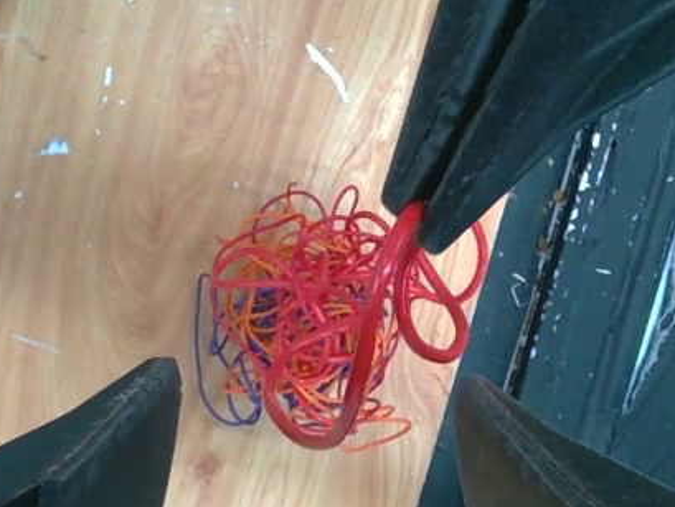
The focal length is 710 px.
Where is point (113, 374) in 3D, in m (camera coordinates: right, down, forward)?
(-0.111, 0.060, 0.345)

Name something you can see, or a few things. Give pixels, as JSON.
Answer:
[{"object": "cables", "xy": [307, 312]}]

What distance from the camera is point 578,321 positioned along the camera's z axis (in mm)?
397

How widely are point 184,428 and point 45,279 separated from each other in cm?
9.9

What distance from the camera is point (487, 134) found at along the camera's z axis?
0.095 metres

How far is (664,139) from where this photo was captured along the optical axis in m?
0.403

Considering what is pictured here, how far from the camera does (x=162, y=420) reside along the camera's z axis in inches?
5.16

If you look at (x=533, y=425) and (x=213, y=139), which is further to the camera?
(x=213, y=139)

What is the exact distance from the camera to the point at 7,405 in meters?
0.335

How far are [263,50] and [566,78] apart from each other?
0.938ft

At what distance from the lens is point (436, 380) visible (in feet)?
1.251

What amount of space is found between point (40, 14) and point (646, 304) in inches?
13.75

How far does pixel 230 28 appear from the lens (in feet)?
1.155

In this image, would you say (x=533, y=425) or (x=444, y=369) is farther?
(x=444, y=369)

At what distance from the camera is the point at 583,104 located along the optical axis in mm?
113

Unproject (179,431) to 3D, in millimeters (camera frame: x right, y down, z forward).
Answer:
(-80, 90, 353)

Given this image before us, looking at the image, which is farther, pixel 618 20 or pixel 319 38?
pixel 319 38
